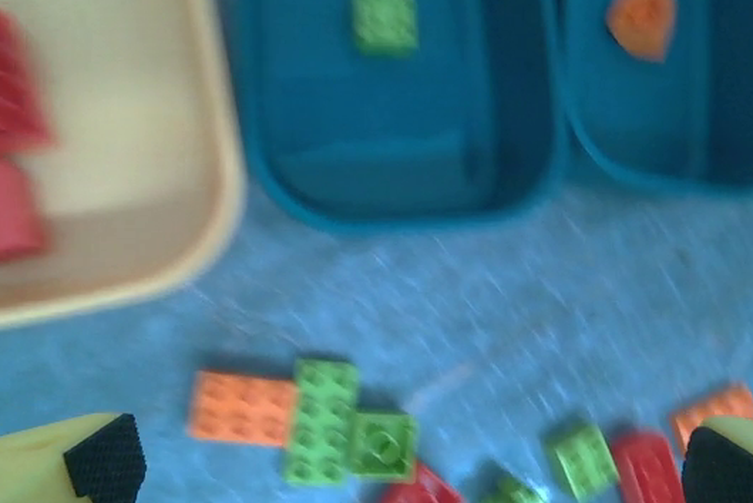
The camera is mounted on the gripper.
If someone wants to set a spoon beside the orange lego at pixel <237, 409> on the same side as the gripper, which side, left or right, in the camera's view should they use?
right

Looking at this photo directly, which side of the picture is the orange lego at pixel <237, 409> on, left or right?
left

